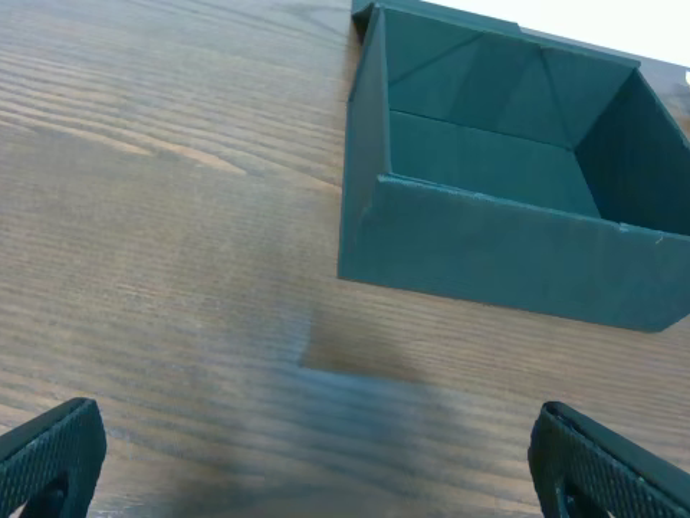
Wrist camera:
pixel (503, 472) camera distance = 22 cm.
pixel (338, 292) observed depth = 26 cm.
estimated depth of pixel (65, 356) = 20 cm.
estimated depth of pixel (680, 81) = 57 cm.
pixel (213, 74) vs pixel (281, 402) farther = Pixel (213, 74).
depth at pixel (262, 351) = 23 cm.
